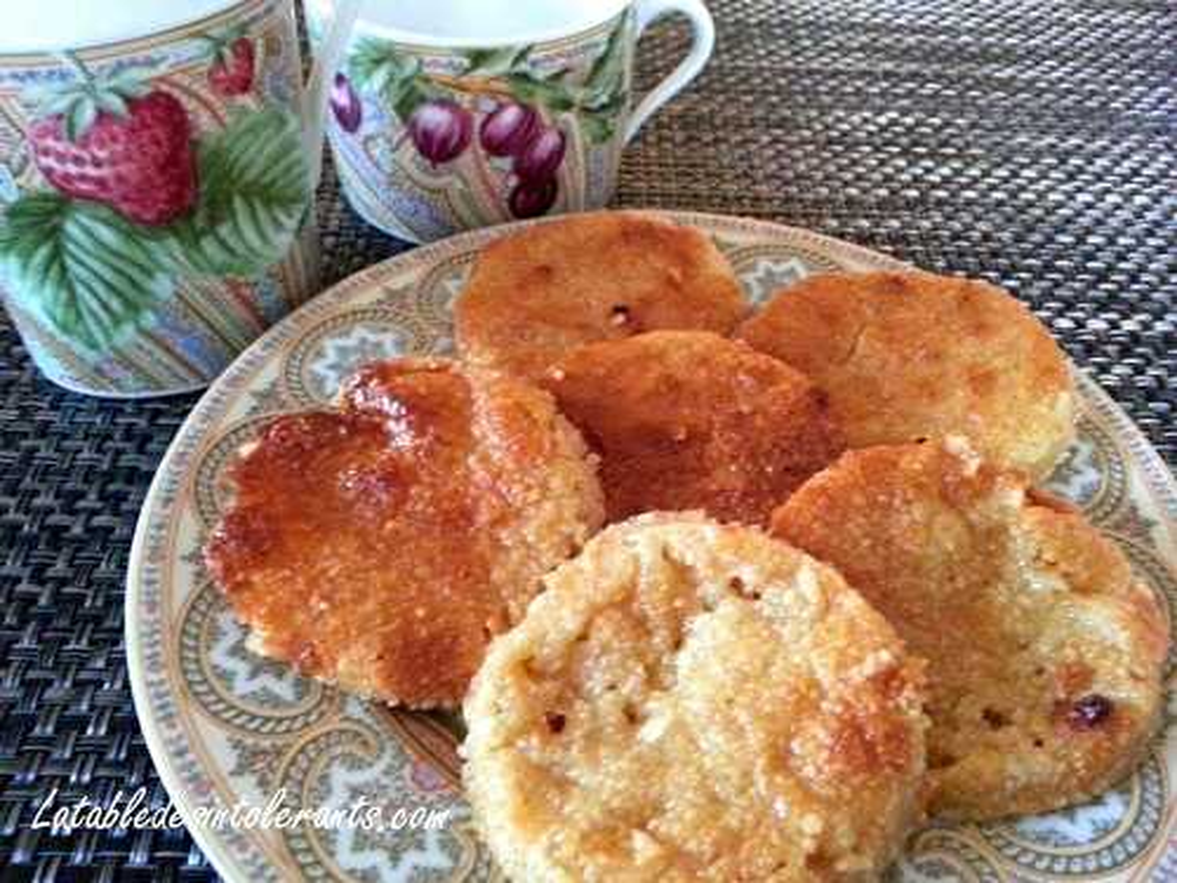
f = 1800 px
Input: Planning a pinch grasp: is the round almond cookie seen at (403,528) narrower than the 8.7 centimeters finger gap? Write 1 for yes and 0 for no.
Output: 1
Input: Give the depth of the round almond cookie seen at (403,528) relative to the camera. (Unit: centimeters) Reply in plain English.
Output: 30.9 centimeters or so.
